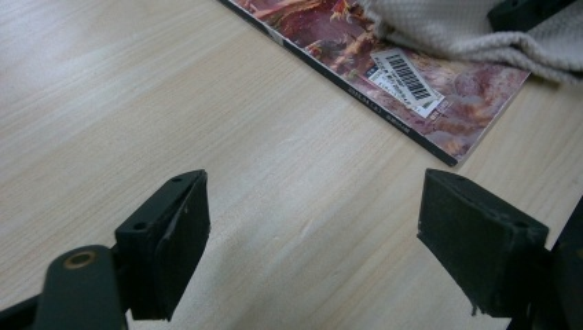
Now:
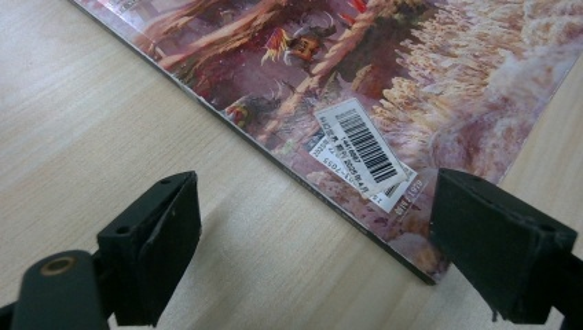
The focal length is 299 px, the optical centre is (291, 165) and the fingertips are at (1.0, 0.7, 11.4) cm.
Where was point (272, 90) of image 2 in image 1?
[340, 37]
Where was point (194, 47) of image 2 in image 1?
[279, 5]
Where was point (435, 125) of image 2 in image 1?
[457, 69]
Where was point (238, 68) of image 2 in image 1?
[313, 21]
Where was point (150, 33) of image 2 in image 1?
out of view
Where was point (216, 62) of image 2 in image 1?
[297, 17]
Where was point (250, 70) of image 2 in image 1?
[323, 24]
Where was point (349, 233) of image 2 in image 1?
[394, 135]
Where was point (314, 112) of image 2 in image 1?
[370, 53]
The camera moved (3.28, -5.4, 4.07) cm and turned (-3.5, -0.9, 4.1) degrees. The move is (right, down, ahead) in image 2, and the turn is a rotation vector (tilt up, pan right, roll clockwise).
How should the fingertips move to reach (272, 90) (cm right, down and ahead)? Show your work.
Match in image 1: (340, 37)
Lens distortion: small
Corrected for the turn = (340, 37) rotated by (3.5, 0.9, -4.1) degrees = (336, 11)
Parallax in y = 11 − 90 = -79 px
Pixels from centre = 11 − 165 = -154 px
Depth = (focal length × move down − pixels from centre × move ahead) ÷ parallax = (299 × (-5.4) − (-154) × 4.07) ÷ (-79) = (-1614.6 − (-626.78)) ÷ (-79) = -987.82 ÷ (-79) = 12.5 cm
Right of the camera = (x − centre x) × depth ÷ focal length = (272 − 291) × 12.5 ÷ 299 = -0.8 cm
Down from the camera = (y − centre y) × depth ÷ focal length = (90 − 165) × 12.5 ÷ 299 = -3.1 cm
From the fingertips = (right, down, depth) − fingertips = (-0.8, -3.1, 12.5) − (1.0, 0.7, 11.4) = (-1.8, -3.8, 1.1) cm
Between the fingers? no
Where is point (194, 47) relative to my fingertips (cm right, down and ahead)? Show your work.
Match in image 1: (279, 5)
Lens distortion: small
Corrected for the turn = (279, 5) rotated by (3.5, 0.9, -4.1) degrees = (271, -18)
Parallax in x = 271 − 194 = 77 px
Pixels from centre = 271 − 291 = -20 px
Depth = (focal length × move right − pixels from centre × move ahead) ÷ parallax = (299 × 3.28 − (-20) × 4.07) ÷ 77 = (980.72 − (-81.4)) ÷ 77 = 1062.12 ÷ 77 = 13.8 cm
Right of the camera = (x − centre x) × depth ÷ focal length = (194 − 291) × 13.8 ÷ 299 = -4.5 cm
Down from the camera = (y − centre y) × depth ÷ focal length = (47 − 165) × 13.8 ÷ 299 = -5.4 cm
From the fingertips = (right, down, depth) − fingertips = (-4.5, -5.4, 13.8) − (1.0, 0.7, 11.4) = (-5.5, -6.1, 2.4) cm
Between the fingers? no
